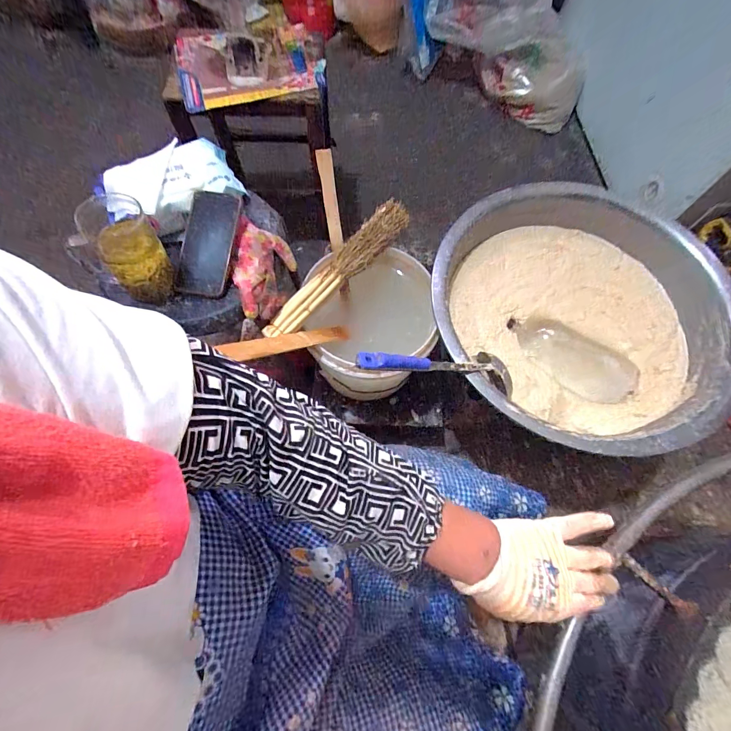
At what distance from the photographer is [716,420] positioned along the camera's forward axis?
0.58 m

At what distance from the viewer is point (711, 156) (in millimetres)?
1350

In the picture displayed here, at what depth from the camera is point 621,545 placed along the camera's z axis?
399mm

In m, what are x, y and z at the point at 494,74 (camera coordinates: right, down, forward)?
(0.450, -1.012, 1.301)

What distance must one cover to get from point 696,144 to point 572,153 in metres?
0.41

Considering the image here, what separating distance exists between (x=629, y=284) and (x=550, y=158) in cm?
95.4

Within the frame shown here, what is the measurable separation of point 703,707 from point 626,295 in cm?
65.0

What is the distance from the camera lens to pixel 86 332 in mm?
184

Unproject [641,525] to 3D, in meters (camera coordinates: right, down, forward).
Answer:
(0.300, 0.174, 0.406)

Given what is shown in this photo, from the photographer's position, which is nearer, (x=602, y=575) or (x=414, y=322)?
(x=602, y=575)

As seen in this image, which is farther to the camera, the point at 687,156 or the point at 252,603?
the point at 687,156

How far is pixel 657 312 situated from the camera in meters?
0.74

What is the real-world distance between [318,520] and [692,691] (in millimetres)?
377

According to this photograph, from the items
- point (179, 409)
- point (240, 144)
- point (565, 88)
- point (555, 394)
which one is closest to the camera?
point (179, 409)

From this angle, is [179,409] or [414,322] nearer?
[179,409]

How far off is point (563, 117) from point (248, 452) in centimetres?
166.2

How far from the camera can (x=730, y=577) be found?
379mm

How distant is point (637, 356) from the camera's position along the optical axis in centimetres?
69.9

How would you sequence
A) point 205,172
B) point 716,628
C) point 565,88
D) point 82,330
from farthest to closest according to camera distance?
1. point 565,88
2. point 205,172
3. point 716,628
4. point 82,330

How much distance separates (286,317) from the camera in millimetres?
596

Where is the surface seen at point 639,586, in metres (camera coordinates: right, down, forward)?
(0.350, 0.282, 0.477)

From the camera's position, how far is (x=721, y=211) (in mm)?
951

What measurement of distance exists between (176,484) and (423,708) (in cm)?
39.4
